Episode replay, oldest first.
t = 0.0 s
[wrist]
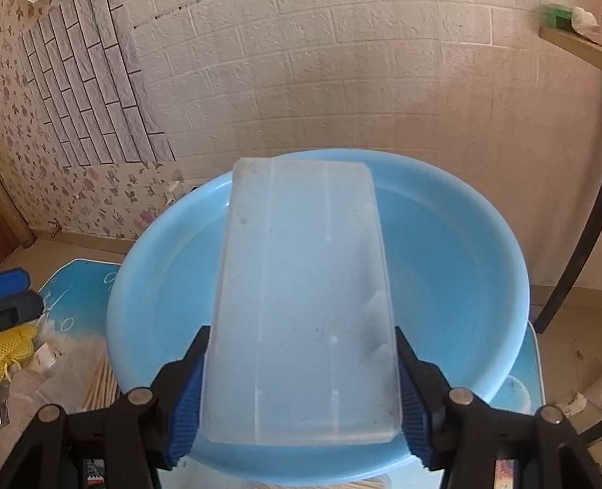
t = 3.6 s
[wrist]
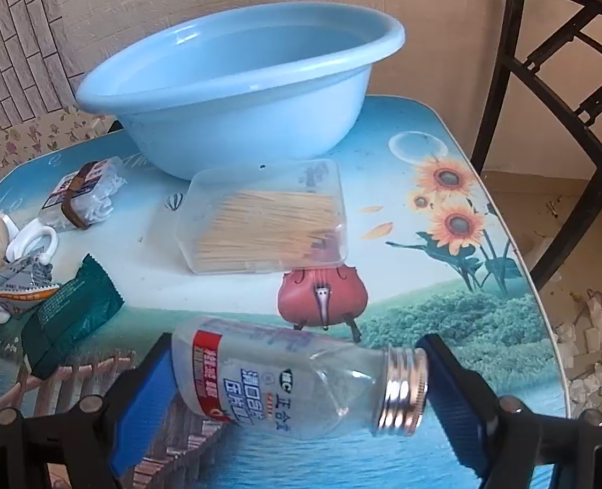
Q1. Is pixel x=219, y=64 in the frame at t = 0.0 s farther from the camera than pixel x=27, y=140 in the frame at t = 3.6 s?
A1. no

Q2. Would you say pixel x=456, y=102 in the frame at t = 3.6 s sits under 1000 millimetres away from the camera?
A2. yes

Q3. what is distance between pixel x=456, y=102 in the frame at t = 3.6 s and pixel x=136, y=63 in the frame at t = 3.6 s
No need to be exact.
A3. 764 millimetres

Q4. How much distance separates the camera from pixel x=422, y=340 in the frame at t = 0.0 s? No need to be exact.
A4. 211 millimetres

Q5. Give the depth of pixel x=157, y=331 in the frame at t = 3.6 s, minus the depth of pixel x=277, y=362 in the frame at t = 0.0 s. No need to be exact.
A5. 67 millimetres

